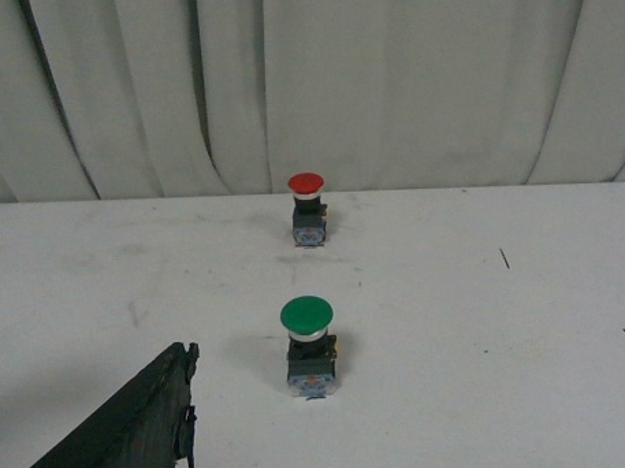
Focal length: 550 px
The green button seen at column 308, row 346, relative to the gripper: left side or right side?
left
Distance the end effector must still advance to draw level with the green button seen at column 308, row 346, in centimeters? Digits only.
22.1
